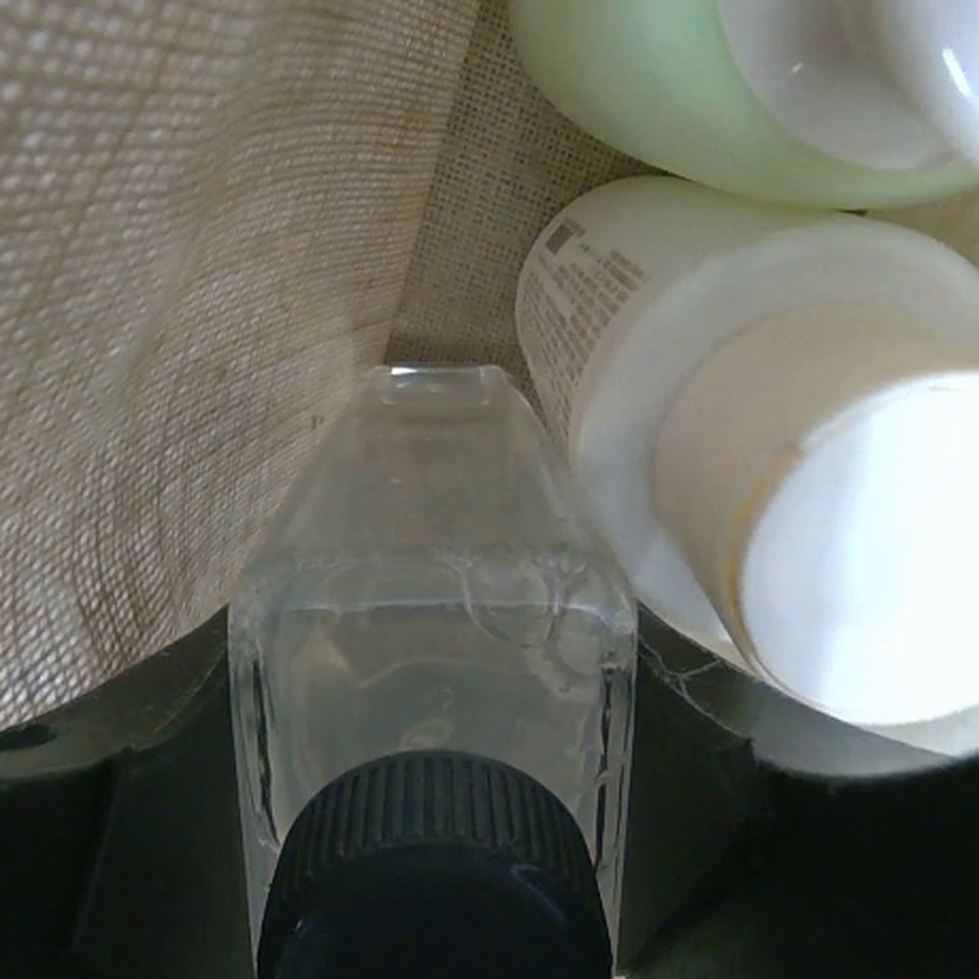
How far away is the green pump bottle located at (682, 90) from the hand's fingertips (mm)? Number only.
88
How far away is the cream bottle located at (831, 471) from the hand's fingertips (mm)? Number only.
76
